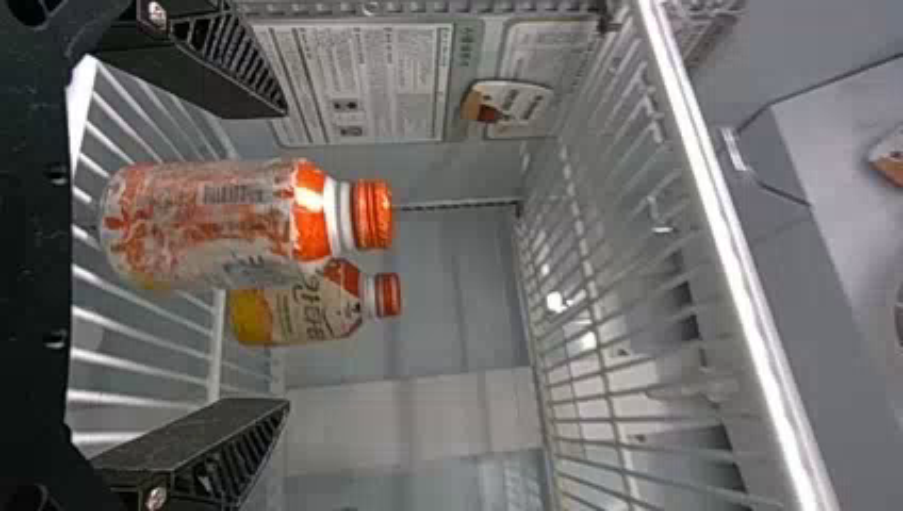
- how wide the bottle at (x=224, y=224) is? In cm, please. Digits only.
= 6
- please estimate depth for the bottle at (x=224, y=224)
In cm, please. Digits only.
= 21
